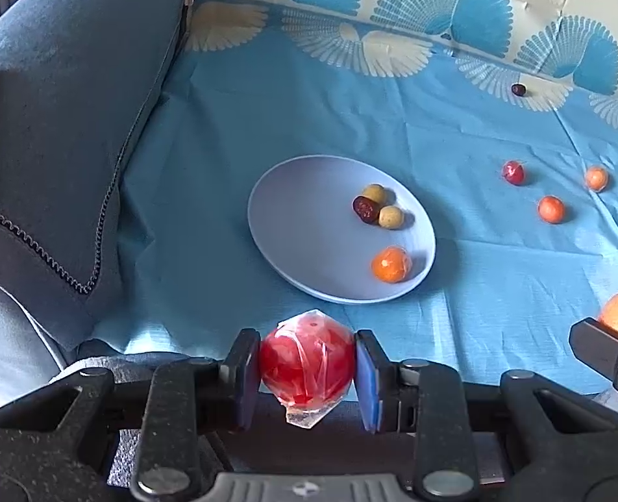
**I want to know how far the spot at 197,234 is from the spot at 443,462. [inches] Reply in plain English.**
The distance separating the spot at 197,234 and the spot at 443,462 is roughly 16.4 inches.

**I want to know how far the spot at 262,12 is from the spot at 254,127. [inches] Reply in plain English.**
The distance separating the spot at 262,12 and the spot at 254,127 is roughly 11.6 inches.

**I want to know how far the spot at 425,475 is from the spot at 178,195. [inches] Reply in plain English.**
The distance separating the spot at 425,475 and the spot at 178,195 is roughly 18.2 inches.

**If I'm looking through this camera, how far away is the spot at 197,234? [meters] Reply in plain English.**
The z-distance from the camera to the spot at 197,234 is 0.461 meters.

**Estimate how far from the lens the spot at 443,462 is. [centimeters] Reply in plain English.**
The estimated depth of the spot at 443,462 from the camera is 6.7 centimeters.

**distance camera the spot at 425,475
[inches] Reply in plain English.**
The spot at 425,475 is at a depth of 2.5 inches.

